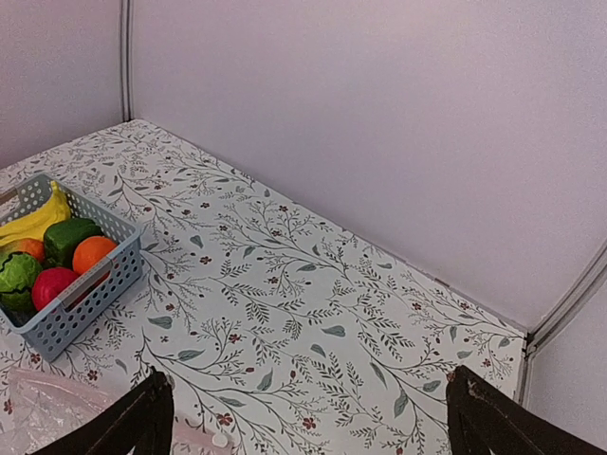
Prompt: Suppose a robot drags the basket at pixel x=55, y=326 a little to the right. Relative to the image, is that away from the centre or toward the centre?
Options: toward the centre | away from the centre
Response: toward the centre

Prompt: Sorting detections by x descending, would the basket at pixel x=55, y=326 come before or after an object sitting exactly at the image centre?
Options: before | after
Response: after

